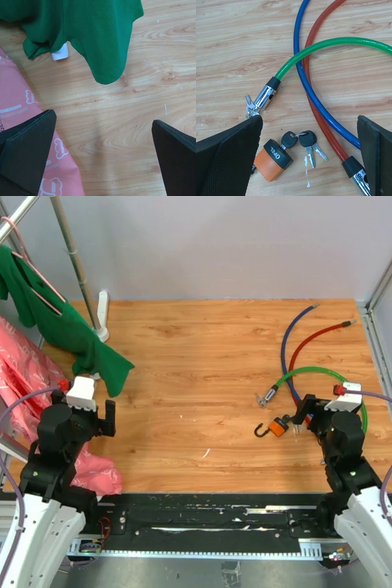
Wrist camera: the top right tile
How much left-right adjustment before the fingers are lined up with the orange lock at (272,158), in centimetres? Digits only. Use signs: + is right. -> -5.6
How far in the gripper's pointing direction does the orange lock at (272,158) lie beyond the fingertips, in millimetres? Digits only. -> 11
